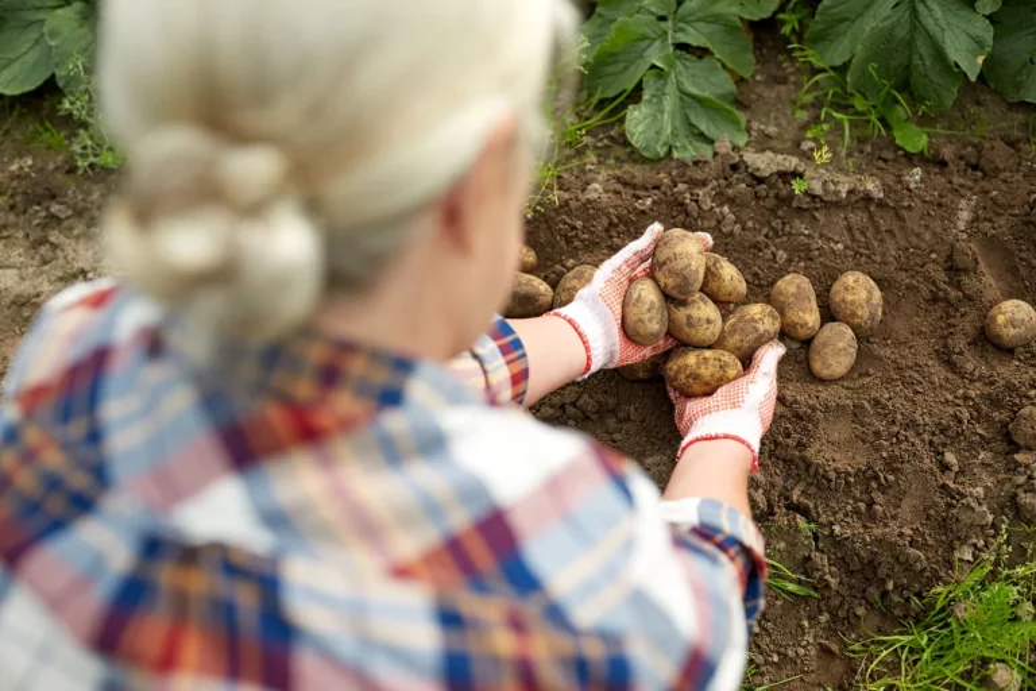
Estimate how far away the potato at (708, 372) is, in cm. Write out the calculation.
Edges: (662, 372), (743, 372)
Actual size ≈ 19.9 cm
Size in pixels = 743 - 662 = 81 px
Focal length ≈ 890 px
Distance = focal length × actual size / size in pixels = 890 × 19.9 / 81 = 218.7 cm
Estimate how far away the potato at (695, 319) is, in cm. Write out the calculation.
Edges: (697, 292), (697, 347)
Actual size ≈ 13.9 cm
Size in pixels = 347 - 292 = 55 px
Distance = focal length × actual size / size in pixels = 890 × 13.9 / 55 = 224.9 cm
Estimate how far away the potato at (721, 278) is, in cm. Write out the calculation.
Edges: (718, 254), (718, 303)
Actual size ≈ 12.8 cm
Size in pixels = 303 - 254 = 49 px
Distance = focal length × actual size / size in pixels = 890 × 12.8 / 49 = 232.5 cm
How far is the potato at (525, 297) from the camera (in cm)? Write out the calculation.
Edges: (510, 295), (554, 295)
Actual size ≈ 11.5 cm
Size in pixels = 554 - 510 = 44 px
Distance = focal length × actual size / size in pixels = 890 × 11.5 / 44 = 232.6 cm
